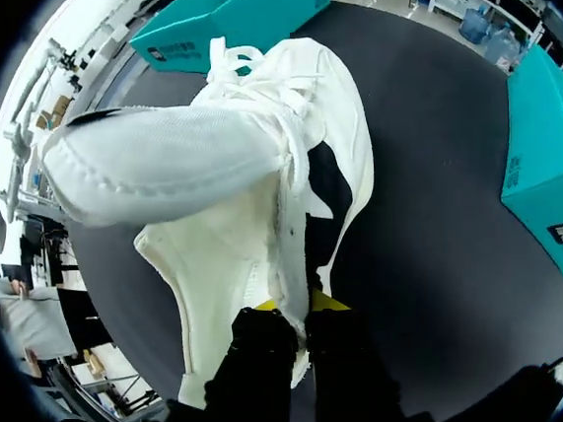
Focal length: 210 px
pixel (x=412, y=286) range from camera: 181 millimeters
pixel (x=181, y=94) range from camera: 330 millimeters
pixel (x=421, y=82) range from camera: 205 millimeters
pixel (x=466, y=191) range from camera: 173 millimeters
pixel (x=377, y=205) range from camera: 205 millimeters
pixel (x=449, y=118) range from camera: 189 millimeters
